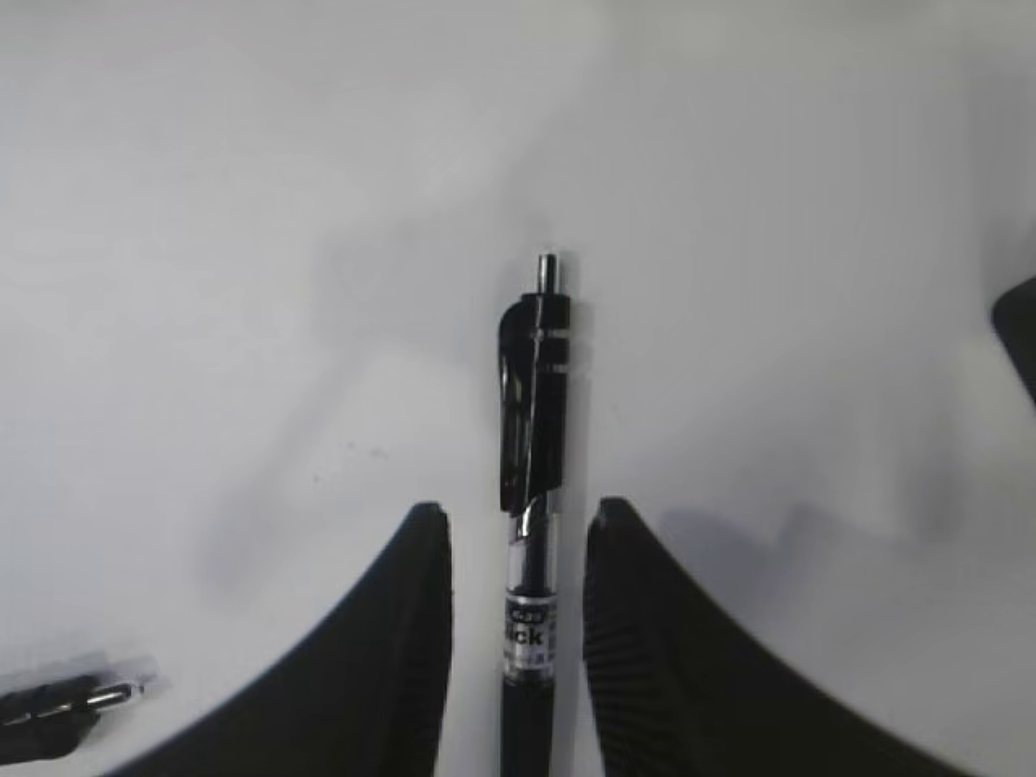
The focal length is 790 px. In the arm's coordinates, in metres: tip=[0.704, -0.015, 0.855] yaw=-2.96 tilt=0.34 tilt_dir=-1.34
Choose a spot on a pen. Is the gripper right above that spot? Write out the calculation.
Pen: at (534, 324)
Going straight down, the gripper lands at: (512, 451)
Gap right in the image ≈ 0.005 m
Gap up in the image ≈ 0.028 m
Image right, in the arm's axes = (cos(yaw), sin(yaw)) = (cos(-2.96), sin(-2.96)) = (-0.984, -0.181)
Image up, in the arm's axes = (-sin(yaw), cos(yaw)) = (0.181, -0.984)
Move = gap right × image right + gap up × image up = 0.005 × (-0.984, -0.181) + 0.028 × (0.181, -0.984) = (0.000, -0.028) m
New position = tip + move = (0.704, -0.015) + (0.000, -0.028) = (0.704, -0.043) m
Length of the move = √(0.000² + (-0.028)²) = 0.028 m
Lined up (within 0.02 m)? 0.028 ≥ 0.02, so no
